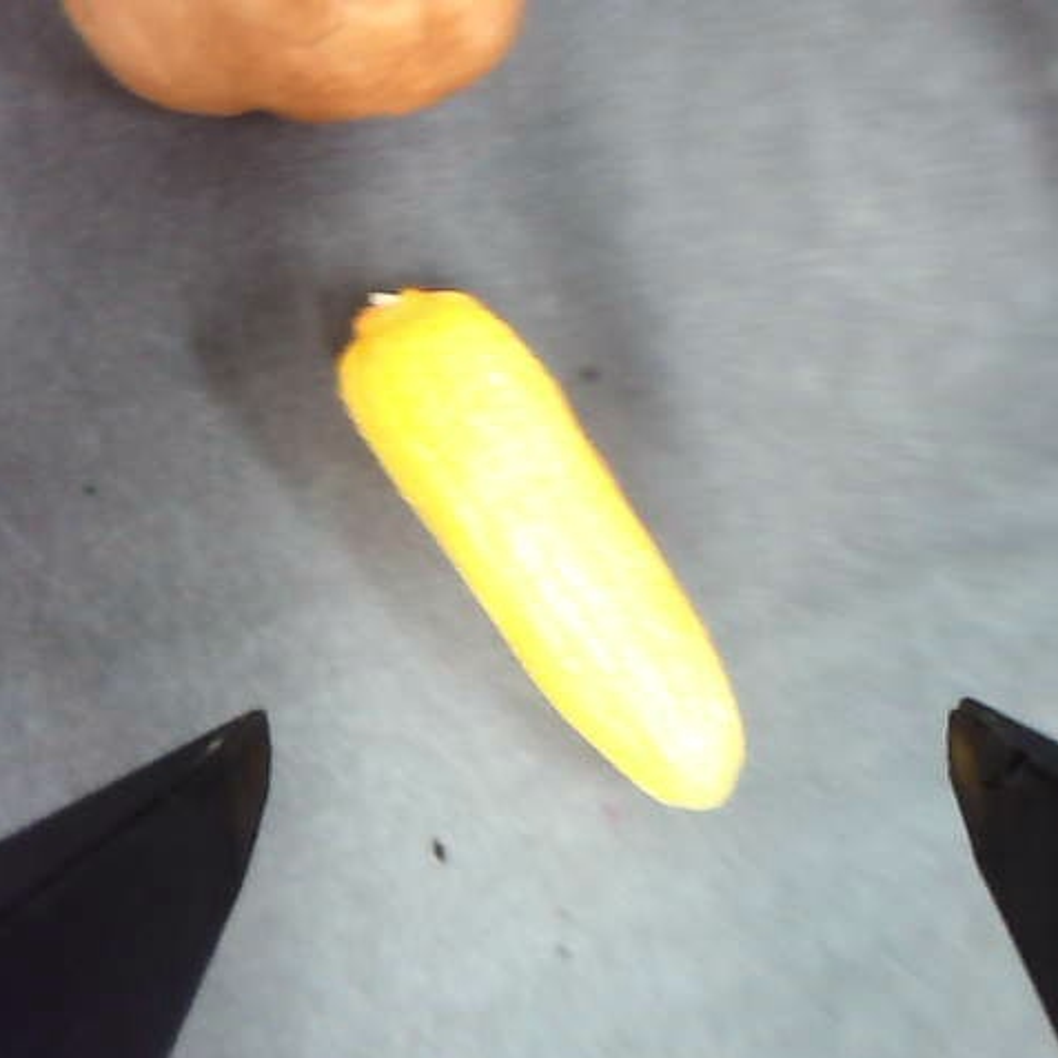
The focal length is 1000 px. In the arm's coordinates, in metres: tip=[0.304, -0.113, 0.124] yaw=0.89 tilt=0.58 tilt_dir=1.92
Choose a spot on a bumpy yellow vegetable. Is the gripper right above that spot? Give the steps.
Bumpy yellow vegetable: at (471, 426)
Spot straight below the gripper: (463, 706)
Offset right in the picture ~ -0.005 m
Offset up in the picture ~ 0.059 m
Picture right, in the arm's axes = (cos(yaw), sin(yaw)) = (cos(0.89), sin(0.89)) = (0.629, 0.777)
Picture up, in the arm's axes = (-sin(yaw), cos(yaw)) = (-0.777, 0.629)
Move = offset right * picture right + offset up * picture up = -0.005 * (0.629, 0.777) + 0.059 * (-0.777, 0.629) = (-0.049, 0.033) m
New position = tip + move = (0.304, -0.113) + (-0.049, 0.033) = (0.255, -0.080) m
Length of the move = sqrt((-0.049)**2 + 0.033**2) = 0.059 m
Lined up (within 0.02 m)? 0.059 >= 0.02, so no
